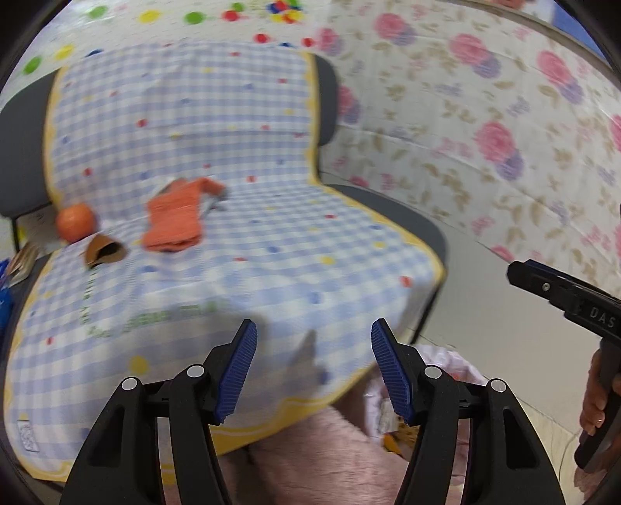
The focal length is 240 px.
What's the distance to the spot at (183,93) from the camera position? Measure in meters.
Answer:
0.300 meters
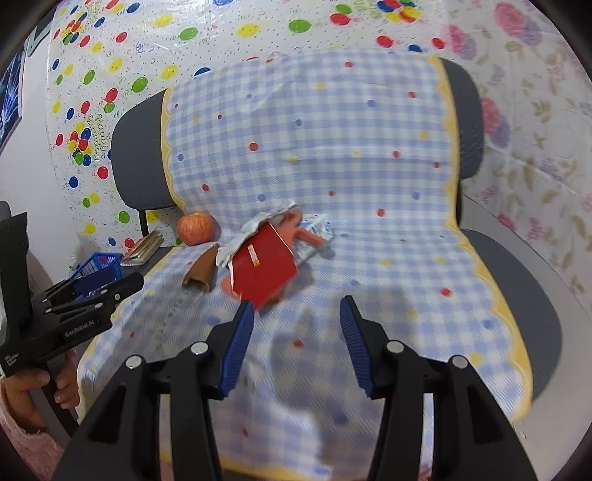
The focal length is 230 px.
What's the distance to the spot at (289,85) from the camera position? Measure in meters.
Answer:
0.321 meters
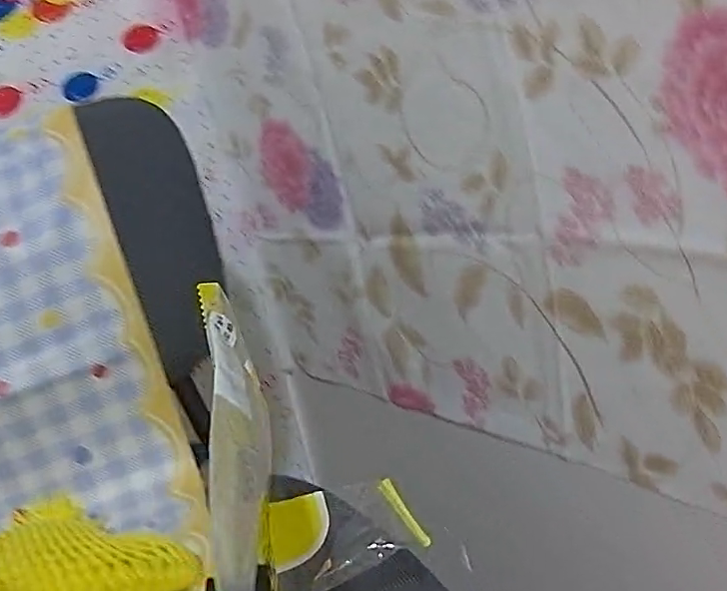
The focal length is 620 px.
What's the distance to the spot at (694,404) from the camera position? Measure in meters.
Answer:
0.377 meters
